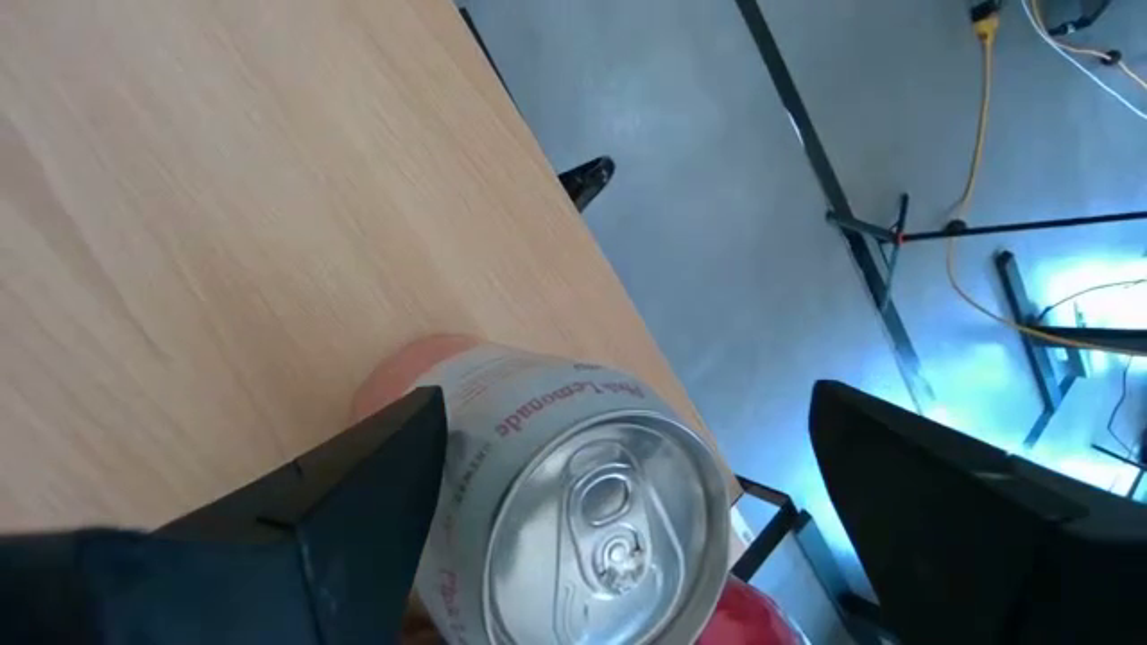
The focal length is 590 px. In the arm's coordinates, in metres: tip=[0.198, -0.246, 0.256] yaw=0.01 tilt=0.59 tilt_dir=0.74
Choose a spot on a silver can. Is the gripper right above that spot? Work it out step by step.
Silver can: at (576, 556)
Going straight down, the gripper lands at: (626, 420)
Error right in the picture ~ -0.010 m
Error up in the picture ~ -0.024 m
Picture right, in the arm's axes = (cos(yaw), sin(yaw)) = (cos(0.01), sin(0.01)) = (1.000, 0.010)
Picture up, in the arm's axes = (-sin(yaw), cos(yaw)) = (-0.010, 1.000)
Move = error right * picture right + error up * picture up = -0.010 * (1.000, 0.010) + (-0.024) * (-0.010, 1.000) = (-0.010, -0.024) m
New position = tip + move = (0.198, -0.246) + (-0.010, -0.024) = (0.188, -0.270) m
Length of the move = sqrt((-0.010)**2 + (-0.024)**2) = 0.026 m
Lined up (within 0.02 m)? 0.026 >= 0.02, so no
